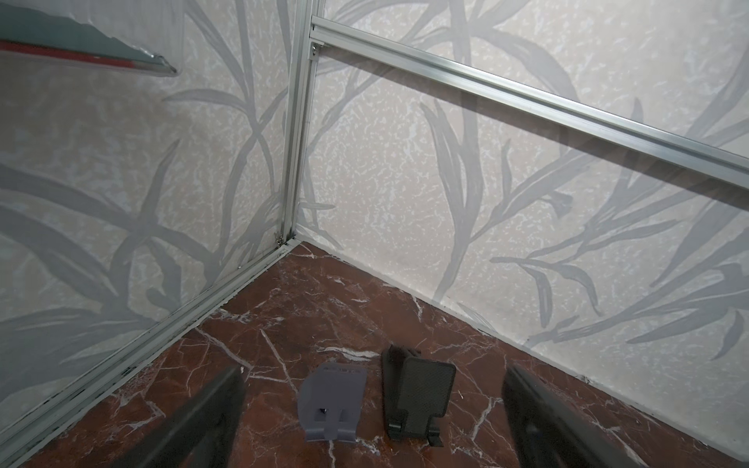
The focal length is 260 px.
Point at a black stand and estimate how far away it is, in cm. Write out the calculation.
Location: (417, 381)
Endpoints: (405, 437), (420, 356)
Size in the image = √((420 - 405)² + (437 - 356)²) = 82 px
Physical size ≈ 10.1 cm
Depth = focal length × physical size / size in the image = 260 × 10.1 / 82 = 32.0 cm
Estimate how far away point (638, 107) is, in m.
0.366
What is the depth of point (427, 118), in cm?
46.5
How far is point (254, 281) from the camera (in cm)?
48.0
